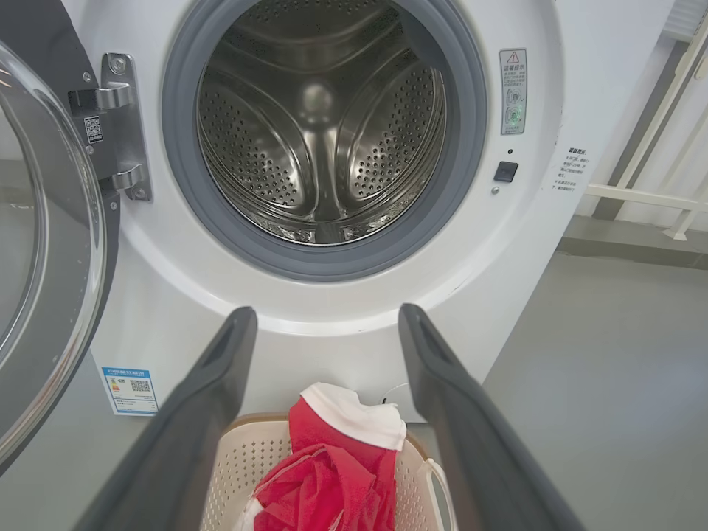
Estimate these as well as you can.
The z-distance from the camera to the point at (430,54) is 32.2 centimetres.
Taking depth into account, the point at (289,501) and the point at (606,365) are 76.3 centimetres apart.
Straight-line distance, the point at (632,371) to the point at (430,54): 82.2 centimetres.
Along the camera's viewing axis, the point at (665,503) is 54.7 centimetres out.
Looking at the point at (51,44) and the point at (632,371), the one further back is the point at (632,371).
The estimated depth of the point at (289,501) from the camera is 33.8 centimetres.
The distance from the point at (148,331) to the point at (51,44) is 32.0 centimetres.
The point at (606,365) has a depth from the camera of 80.4 centimetres.
